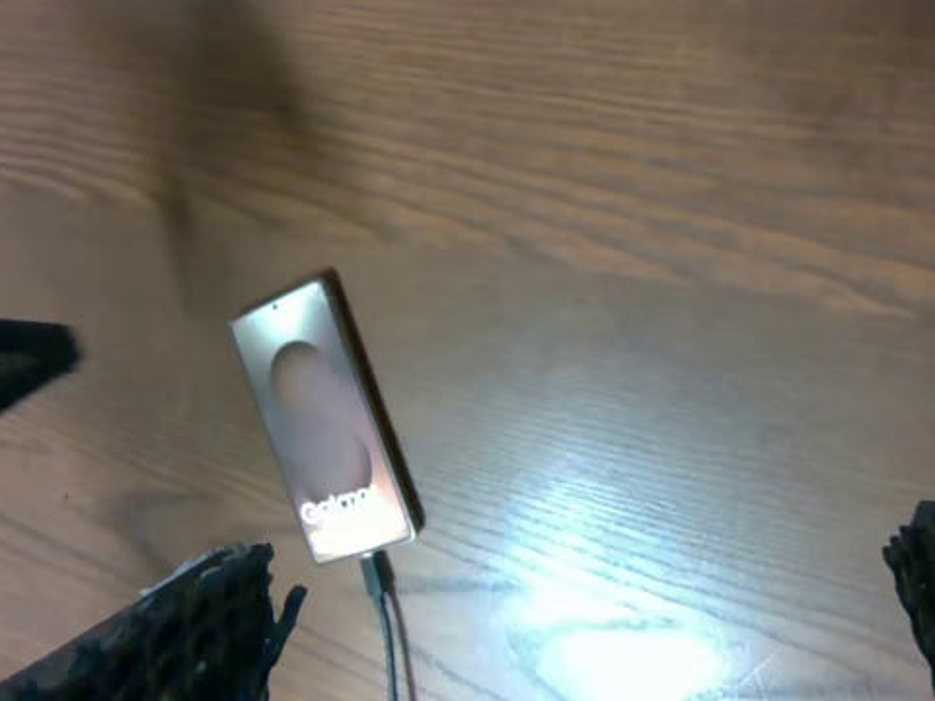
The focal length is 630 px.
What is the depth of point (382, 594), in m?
0.378
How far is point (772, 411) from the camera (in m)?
0.315
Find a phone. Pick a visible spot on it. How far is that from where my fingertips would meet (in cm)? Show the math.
Where the fingertips would meet: pixel (559, 579), depth ≈ 9.5 cm
Phone: pixel (297, 333), depth ≈ 37.5 cm
Ahead = object depth - fingertip depth = 37.5 - 9.5 = 28.0 cm
Right of the fingertips ≈ -15.7 cm
Down from the fingertips ≈ -4.3 cm
Straight-line distance = √(ahead² + right² + down²) = √(28.0² + (-15.7)² + (-4.3)²) = 32.4 cm
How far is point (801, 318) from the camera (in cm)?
30.9
